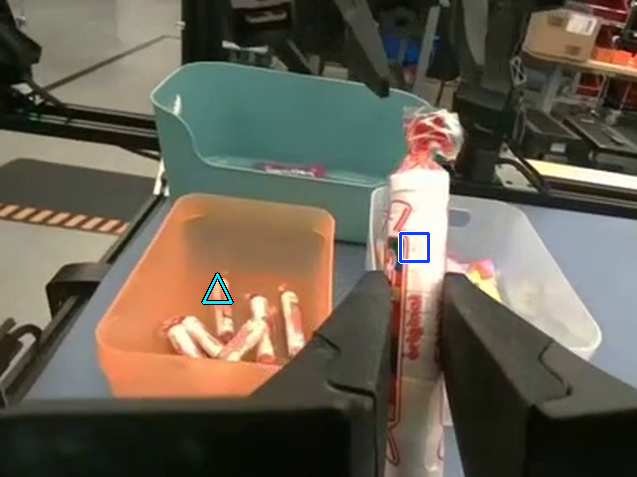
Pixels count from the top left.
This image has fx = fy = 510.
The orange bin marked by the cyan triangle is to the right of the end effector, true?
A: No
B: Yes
A

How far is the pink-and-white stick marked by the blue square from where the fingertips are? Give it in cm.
1.3 centimeters

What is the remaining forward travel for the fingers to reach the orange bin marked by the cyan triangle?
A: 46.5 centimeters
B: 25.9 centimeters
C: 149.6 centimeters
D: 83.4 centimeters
B

